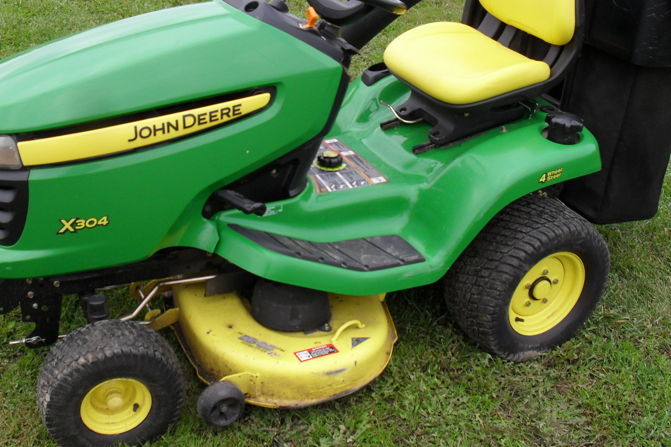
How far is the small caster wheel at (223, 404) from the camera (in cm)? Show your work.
Opposite edges: (196, 404), (245, 403)
Physical span ≈ 13.2 cm
Span in pixels = sqrt((245 - 196)^2 + (404 - 403)^2) = 49 px
Focal length ≈ 800 px
Distance from the camera = focal length * physical span / span in pixels = 800 * 13.2 / 49 = 215.5 cm
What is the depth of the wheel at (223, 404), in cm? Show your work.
Opposite edges: (196, 404), (245, 404)
Physical span ≈ 13.2 cm
Span in pixels = 245 - 196 = 49 px
Distance from the camera = focal length * physical span / span in pixels = 800 * 13.2 / 49 = 215.5 cm
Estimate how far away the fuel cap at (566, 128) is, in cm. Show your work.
Opposite edges: (547, 128), (583, 128)
Physical span ≈ 10.3 cm
Span in pixels = 583 - 547 = 36 px
Distance from the camera = focal length * physical span / span in pixels = 800 * 10.3 / 36 = 228.9 cm
